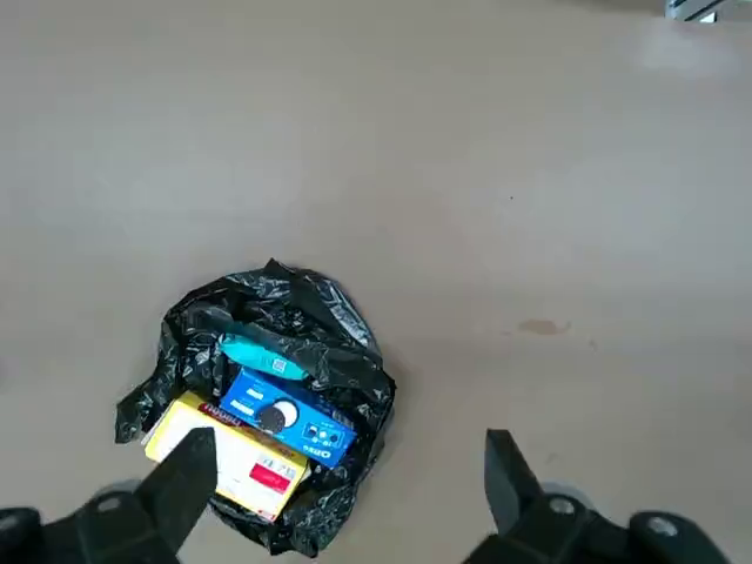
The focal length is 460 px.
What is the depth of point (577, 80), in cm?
63.3
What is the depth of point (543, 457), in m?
0.689
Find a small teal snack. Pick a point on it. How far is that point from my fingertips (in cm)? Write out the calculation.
Where the fingertips would meet: pixel (354, 436), depth: about 15.6 cm
Small teal snack: pixel (241, 349), depth: about 58.6 cm
Ahead = object depth - fingertip depth = 58.6 - 15.6 = 43.0 cm
Right of the fingertips: about -16.7 cm
Down from the fingertips: about 2.8 cm
Distance = sqrt(ahead^2 + right^2 + down^2) = sqrt(43.0^2 + (-16.7)^2 + 2.8^2) = 46.2 cm
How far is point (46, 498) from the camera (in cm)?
63.8
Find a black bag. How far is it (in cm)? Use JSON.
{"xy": [296, 311], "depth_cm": 55.4}
